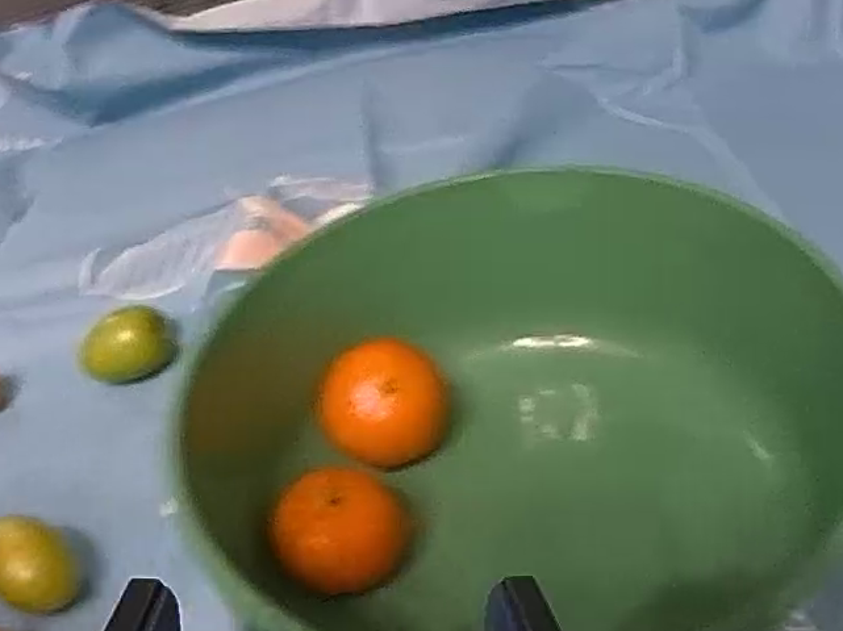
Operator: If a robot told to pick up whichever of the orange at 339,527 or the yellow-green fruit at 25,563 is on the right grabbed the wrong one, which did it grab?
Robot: The yellow-green fruit
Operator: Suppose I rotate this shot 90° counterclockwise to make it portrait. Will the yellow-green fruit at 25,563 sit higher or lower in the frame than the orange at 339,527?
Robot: Lower
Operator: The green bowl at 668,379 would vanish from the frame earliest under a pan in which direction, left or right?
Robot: Left
